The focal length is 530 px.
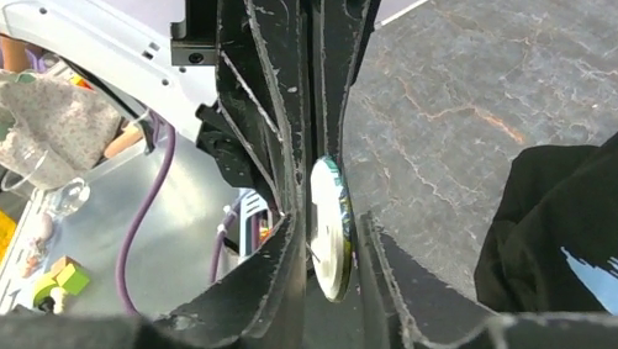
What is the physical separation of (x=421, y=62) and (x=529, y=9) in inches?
4.94

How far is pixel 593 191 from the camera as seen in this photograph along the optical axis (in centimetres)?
33.7

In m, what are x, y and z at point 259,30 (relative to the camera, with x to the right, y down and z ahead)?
(-0.015, -0.045, 0.165)

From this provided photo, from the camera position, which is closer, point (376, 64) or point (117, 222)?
point (376, 64)

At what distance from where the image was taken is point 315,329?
44.5cm

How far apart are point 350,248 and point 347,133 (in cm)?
44.4

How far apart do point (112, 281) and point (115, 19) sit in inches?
13.40

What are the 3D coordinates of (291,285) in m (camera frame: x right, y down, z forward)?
(-0.003, 0.020, 0.096)

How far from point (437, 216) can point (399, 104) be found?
0.16 m

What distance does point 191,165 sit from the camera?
0.72 meters

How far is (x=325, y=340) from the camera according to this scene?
43.3 cm

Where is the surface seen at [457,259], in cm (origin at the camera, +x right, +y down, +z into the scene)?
(11.6, 6.6, 41.3)

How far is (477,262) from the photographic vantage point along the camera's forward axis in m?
0.39

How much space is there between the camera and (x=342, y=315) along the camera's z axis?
439 millimetres

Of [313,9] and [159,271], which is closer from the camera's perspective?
[313,9]

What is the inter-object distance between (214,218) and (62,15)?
274 mm

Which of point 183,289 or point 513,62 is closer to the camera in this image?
point 513,62

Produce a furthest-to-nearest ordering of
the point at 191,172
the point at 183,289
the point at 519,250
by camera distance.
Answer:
1. the point at 191,172
2. the point at 183,289
3. the point at 519,250

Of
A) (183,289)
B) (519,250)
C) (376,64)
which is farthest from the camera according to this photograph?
(376,64)

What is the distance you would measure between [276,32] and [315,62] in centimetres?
1.5

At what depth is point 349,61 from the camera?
0.568ft

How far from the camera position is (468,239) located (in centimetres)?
41.7

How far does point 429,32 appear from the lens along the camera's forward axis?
61.7cm
